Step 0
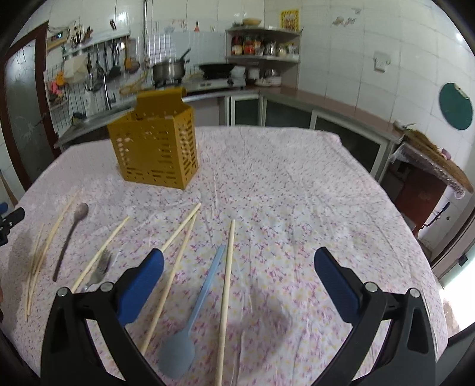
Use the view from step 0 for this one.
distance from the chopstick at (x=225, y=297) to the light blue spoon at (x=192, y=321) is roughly 0.046 meters
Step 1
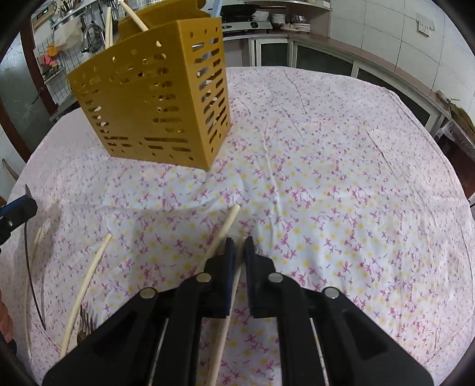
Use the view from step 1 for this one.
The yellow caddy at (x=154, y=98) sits 0.115 meters from the camera.
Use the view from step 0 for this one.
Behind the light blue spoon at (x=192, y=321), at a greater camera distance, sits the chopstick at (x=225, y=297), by 0.023 meters.
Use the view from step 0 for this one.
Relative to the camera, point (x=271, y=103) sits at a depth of 1.334 meters.
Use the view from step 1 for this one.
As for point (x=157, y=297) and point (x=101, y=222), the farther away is point (x=101, y=222).
